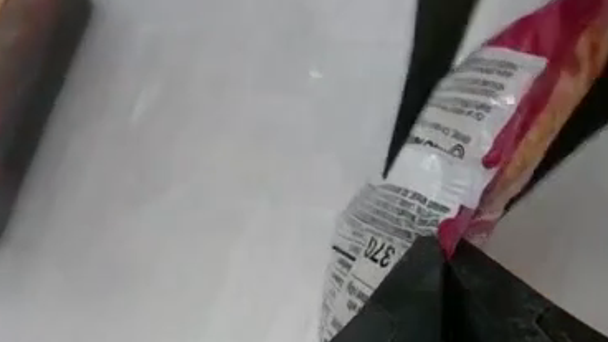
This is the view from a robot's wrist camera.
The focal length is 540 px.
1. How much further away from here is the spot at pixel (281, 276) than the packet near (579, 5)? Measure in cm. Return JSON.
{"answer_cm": 14.9}
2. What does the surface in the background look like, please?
It is a plain, whitish-grey surface.
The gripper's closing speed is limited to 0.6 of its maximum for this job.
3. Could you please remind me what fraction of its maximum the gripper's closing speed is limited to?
The closing speed is limited to 0.6 of its maximum.
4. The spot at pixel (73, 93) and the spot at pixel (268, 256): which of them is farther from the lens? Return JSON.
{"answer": "spot at pixel (73, 93)"}
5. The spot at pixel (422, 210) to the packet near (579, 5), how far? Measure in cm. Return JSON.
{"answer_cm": 5.5}
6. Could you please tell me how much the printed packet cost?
Sorry, the photo can't show that.
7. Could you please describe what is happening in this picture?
A shiny packet with magenta and white areas and printed text is at the black gripper fingers, over a plain pale surface. A blurry dark and brownish shape is partly visible at the left edge.
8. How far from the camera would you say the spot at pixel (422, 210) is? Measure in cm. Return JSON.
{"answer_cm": 10.7}
